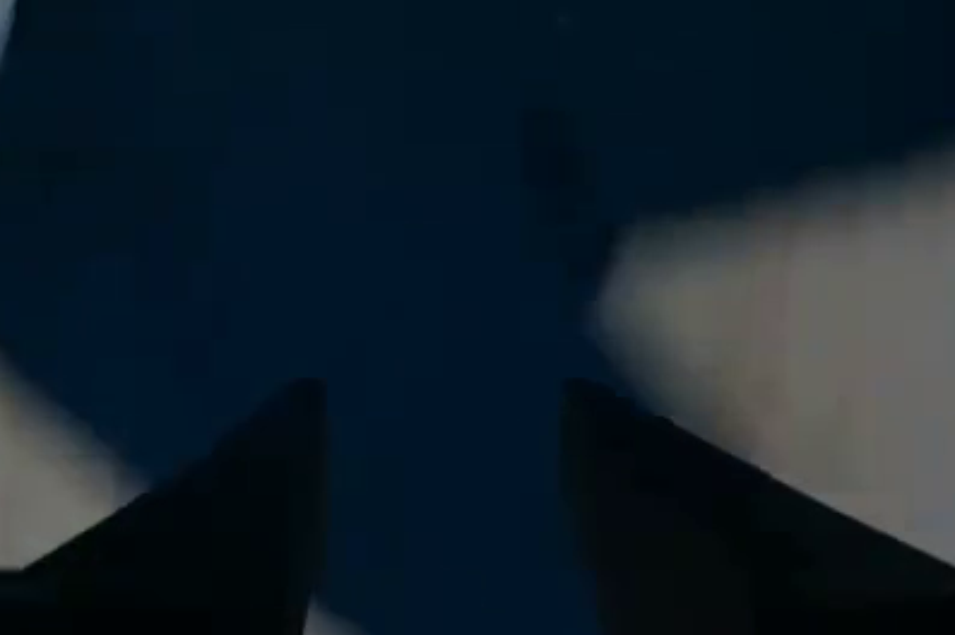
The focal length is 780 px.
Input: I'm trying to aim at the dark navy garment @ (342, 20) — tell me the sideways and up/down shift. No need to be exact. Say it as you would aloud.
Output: two centimetres left, then five centimetres up
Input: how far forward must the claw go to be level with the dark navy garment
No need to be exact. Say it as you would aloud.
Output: fourteen centimetres
